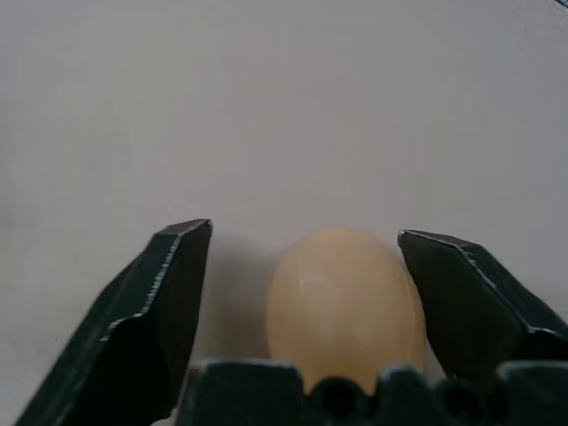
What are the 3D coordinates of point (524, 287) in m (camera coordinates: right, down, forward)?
(0.045, 0.014, 0.064)

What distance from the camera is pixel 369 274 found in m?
0.084

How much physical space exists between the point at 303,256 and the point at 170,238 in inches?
1.34

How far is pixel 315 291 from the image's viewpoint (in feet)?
0.273

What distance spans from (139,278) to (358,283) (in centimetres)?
4.8

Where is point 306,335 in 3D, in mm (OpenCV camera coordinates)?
(6, 28, 80)

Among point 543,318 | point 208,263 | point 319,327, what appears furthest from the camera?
point 208,263

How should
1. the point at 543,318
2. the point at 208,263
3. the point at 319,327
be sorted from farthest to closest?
the point at 208,263
the point at 319,327
the point at 543,318

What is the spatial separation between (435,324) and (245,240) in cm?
6.0

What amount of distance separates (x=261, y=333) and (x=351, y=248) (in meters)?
0.035

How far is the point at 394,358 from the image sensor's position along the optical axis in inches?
3.07

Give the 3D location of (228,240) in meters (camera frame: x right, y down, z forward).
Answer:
(-0.016, 0.009, 0.113)

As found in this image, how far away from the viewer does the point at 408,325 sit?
8.1cm

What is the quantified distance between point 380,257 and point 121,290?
2.36 inches

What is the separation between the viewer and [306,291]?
0.084m

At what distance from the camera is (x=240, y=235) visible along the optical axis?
0.376ft

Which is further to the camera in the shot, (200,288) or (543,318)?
(200,288)

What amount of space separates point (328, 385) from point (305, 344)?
0.018 m

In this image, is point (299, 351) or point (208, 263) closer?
point (299, 351)

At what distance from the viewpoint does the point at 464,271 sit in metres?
0.070

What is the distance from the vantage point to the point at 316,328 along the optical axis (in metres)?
0.079

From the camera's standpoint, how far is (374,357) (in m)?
0.077

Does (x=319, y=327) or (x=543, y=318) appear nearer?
(x=543, y=318)
